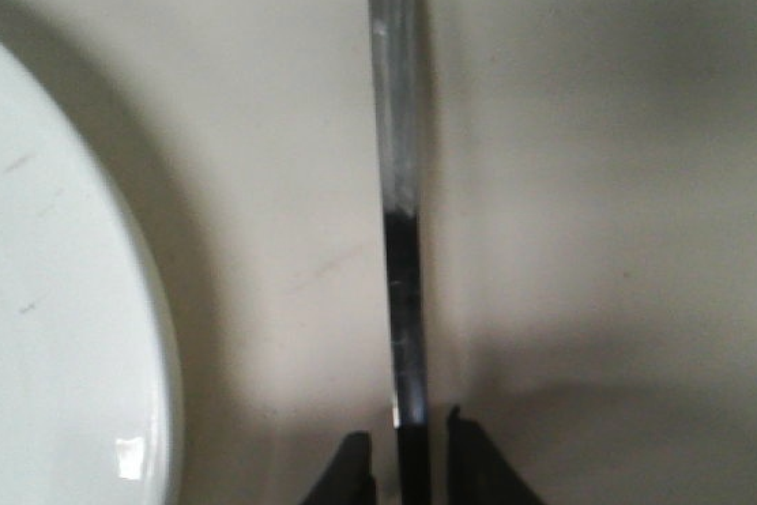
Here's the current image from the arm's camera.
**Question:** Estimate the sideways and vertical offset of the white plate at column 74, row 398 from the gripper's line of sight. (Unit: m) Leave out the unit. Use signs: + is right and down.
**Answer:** -0.070, -0.003

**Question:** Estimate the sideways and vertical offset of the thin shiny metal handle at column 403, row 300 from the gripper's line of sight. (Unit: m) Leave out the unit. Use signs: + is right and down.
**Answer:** -0.003, -0.026

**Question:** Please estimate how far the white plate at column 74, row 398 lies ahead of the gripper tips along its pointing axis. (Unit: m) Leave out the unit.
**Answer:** 0.023

